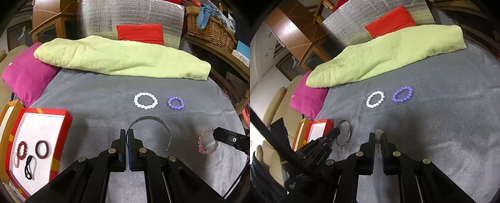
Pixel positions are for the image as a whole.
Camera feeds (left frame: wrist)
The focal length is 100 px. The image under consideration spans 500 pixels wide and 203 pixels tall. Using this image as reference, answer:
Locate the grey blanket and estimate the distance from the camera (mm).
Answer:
[96,97], 276 mm

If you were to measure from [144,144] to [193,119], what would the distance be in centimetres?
16.3

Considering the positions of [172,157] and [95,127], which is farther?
[95,127]

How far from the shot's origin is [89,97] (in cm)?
27.4

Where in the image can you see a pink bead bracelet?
(207, 143)

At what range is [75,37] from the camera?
0.65 meters

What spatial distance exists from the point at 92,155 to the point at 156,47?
1.589ft

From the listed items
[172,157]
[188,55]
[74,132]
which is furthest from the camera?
[188,55]

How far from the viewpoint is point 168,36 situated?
656 millimetres

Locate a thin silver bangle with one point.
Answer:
[154,125]

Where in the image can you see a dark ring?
[43,149]

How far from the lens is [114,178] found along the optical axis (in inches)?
5.25

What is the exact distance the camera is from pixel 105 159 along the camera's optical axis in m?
0.07

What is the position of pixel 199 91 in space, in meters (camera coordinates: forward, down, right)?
(0.311, -0.067, 0.315)

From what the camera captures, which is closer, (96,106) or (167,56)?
(96,106)

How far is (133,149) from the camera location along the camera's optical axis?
0.08 metres

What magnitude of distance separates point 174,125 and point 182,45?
39.30 inches

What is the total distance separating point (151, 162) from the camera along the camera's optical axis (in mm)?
64

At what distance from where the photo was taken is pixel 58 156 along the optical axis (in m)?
0.14

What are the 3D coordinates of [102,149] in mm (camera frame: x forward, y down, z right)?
(175, 83, -44)

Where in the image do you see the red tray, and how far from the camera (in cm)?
(54, 162), 12.2 cm

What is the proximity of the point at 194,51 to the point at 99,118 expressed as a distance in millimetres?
1130
